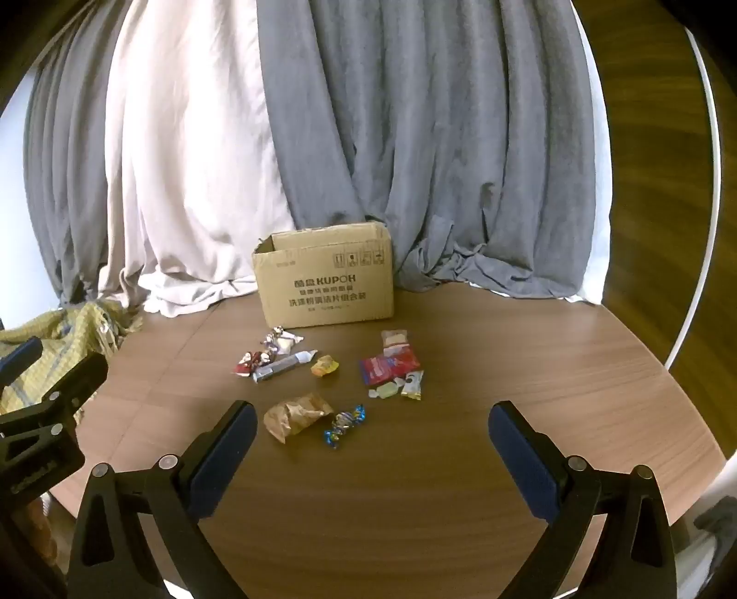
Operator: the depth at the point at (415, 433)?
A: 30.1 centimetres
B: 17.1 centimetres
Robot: A
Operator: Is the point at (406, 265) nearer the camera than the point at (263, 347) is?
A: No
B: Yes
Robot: A
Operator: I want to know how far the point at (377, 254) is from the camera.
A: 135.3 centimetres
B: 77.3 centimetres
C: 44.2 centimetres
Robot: C
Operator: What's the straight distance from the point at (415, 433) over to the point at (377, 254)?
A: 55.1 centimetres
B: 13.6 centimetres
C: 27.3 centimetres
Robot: C
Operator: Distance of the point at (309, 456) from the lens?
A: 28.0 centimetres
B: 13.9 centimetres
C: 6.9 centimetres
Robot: A
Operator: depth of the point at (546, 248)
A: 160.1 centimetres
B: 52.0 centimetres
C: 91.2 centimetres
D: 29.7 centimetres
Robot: B
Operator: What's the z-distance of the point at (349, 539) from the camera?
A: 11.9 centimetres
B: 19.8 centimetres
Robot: B
